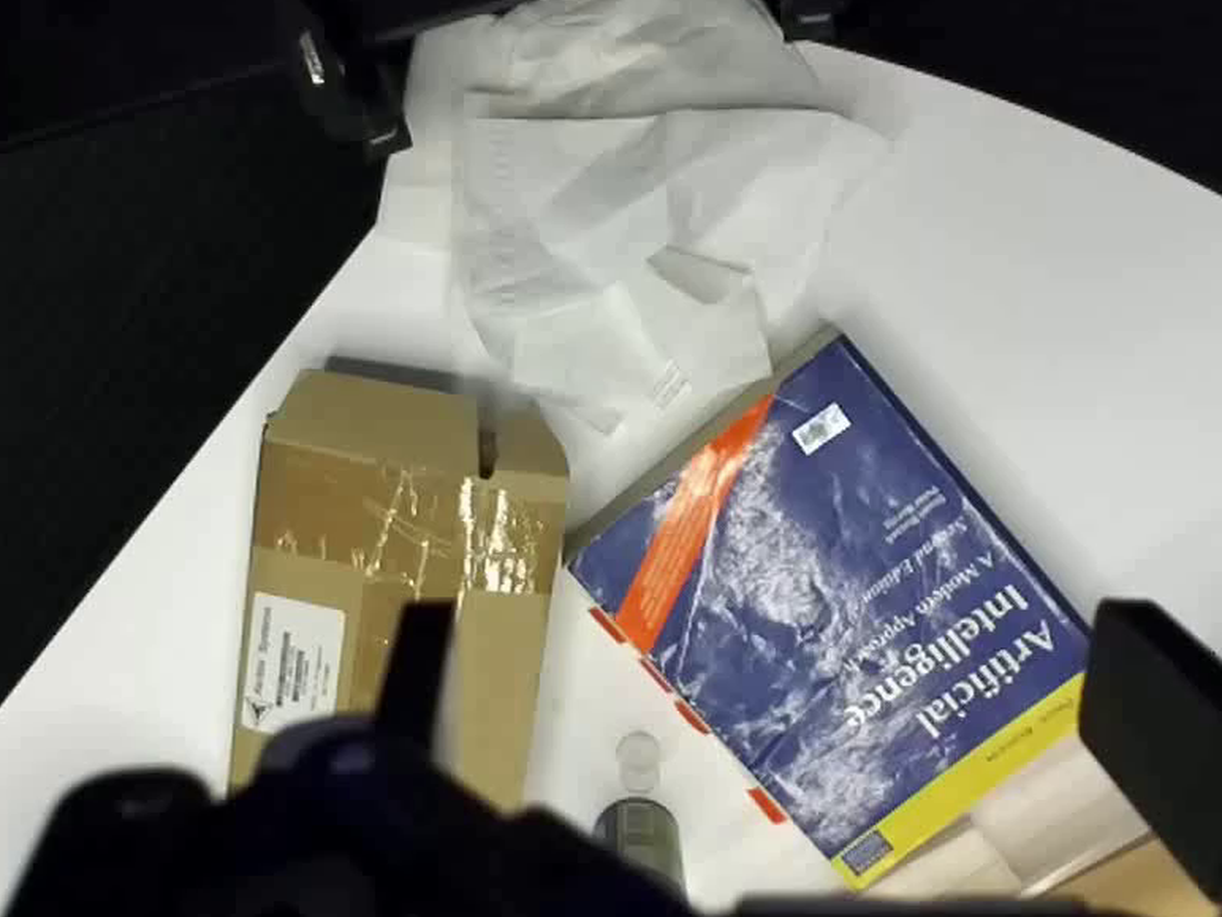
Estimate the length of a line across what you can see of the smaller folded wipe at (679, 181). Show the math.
Real size ≈ 21.4 cm
Endpoints: (459, 303), (827, 100)
Apparent size = √((827 − 459)² + (303 − 100)²) = 420 px
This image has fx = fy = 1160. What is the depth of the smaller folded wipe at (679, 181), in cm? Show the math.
Distance = focal length × real size / apparent size = 1160 × 21.4 / 420 = 59.1 cm
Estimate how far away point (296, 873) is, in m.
0.112
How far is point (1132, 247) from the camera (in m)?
0.603
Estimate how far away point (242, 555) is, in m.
0.646
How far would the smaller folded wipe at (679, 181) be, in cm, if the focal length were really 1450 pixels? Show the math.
Distance = focal length × real size / apparent size = 1450 × 21.4 / 420 = 73.9 cm
